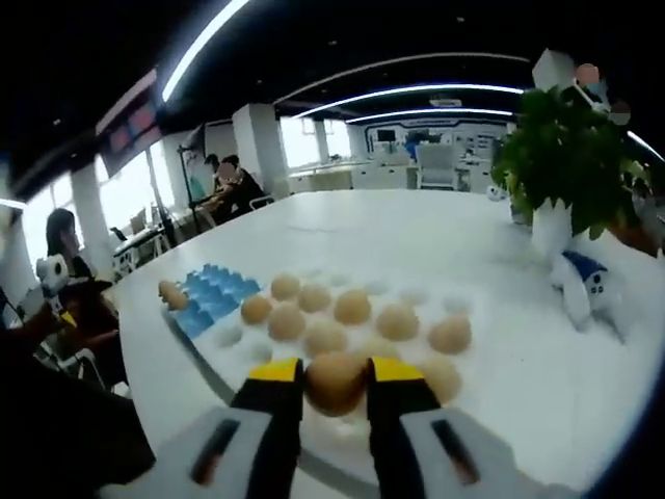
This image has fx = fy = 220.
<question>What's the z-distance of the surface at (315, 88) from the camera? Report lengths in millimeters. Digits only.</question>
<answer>3779</answer>
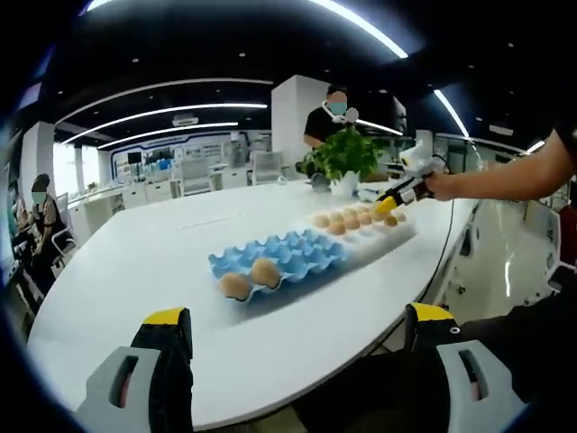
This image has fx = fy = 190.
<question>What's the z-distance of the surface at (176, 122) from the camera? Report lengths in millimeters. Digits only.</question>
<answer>4833</answer>
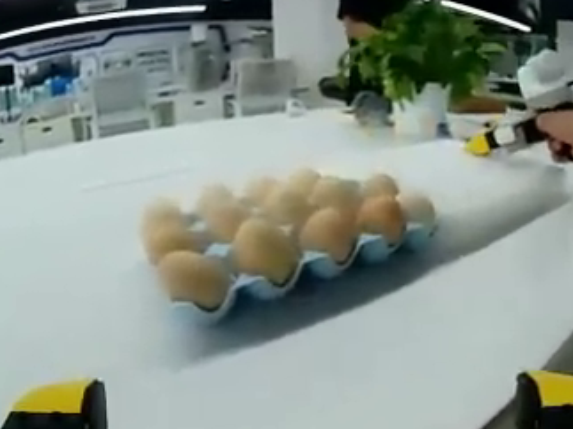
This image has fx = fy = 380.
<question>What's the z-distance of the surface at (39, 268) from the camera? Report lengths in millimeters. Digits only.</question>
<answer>326</answer>
